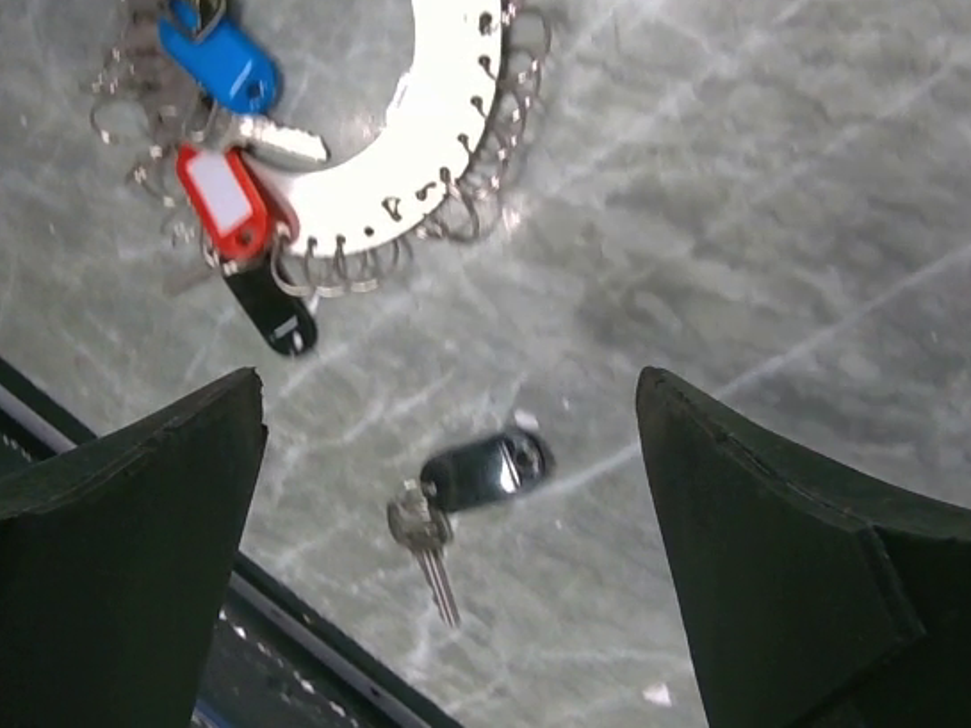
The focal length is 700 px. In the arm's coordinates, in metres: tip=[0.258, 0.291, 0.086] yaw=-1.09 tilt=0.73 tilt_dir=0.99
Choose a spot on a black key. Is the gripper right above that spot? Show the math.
Black key: at (273, 315)
Where the gripper would land: (554, 301)
Offset right in the picture ≈ -0.104 m
Offset up in the picture ≈ -0.015 m
Picture right, in the arm's axes = (cos(yaw), sin(yaw)) = (cos(-1.09), sin(-1.09)) = (0.462, -0.887)
Picture up, in the arm's axes = (-sin(yaw), cos(yaw)) = (0.887, 0.462)
Move = offset right × picture right + offset up × picture up = -0.104 × (0.462, -0.887) + (-0.015) × (0.887, 0.462) = (-0.061, 0.085) m
New position = tip + move = (0.258, 0.291) + (-0.061, 0.085) = (0.197, 0.376) m
Length of the move = √((-0.061)² + 0.085²) = 0.105 m
Lined up (within 0.02 m)? 0.105 ≥ 0.02, so no
